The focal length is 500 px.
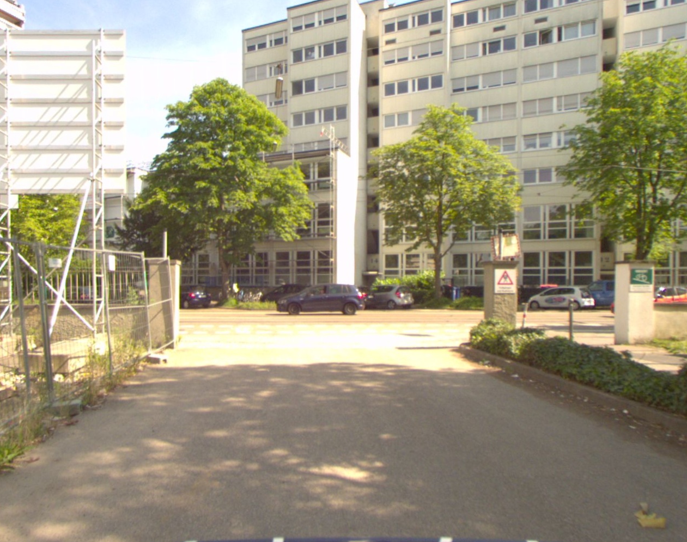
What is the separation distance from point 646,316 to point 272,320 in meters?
13.5

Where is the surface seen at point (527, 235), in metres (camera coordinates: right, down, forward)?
(14.48, -2.82, 42.94)

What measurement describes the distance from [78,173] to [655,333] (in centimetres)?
1303

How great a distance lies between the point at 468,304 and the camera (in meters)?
30.8

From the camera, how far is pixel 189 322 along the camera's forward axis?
19.6m

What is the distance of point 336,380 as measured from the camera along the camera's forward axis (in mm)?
8231

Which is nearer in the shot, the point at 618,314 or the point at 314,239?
the point at 618,314

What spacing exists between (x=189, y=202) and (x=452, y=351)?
1970 cm

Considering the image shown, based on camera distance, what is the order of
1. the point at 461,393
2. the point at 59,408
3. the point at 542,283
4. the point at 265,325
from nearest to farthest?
1. the point at 59,408
2. the point at 461,393
3. the point at 265,325
4. the point at 542,283

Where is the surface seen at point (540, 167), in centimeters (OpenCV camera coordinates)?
(1527, -817, 4255)

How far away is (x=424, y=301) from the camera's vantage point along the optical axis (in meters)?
37.0

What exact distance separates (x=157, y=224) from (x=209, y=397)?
28392mm

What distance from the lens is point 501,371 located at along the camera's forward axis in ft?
28.2

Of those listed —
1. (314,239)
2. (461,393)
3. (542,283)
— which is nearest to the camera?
(461,393)

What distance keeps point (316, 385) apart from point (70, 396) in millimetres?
3628

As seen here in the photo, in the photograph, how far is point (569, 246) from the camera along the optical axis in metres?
41.7

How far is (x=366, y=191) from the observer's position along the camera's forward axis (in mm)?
45506

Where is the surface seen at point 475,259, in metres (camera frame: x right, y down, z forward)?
(10.71, -0.87, 43.91)

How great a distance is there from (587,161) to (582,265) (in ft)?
38.8

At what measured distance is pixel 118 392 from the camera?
22.2 ft

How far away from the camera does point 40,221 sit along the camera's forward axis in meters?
29.2

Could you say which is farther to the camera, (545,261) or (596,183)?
(545,261)

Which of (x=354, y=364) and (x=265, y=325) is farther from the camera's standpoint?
(x=265, y=325)
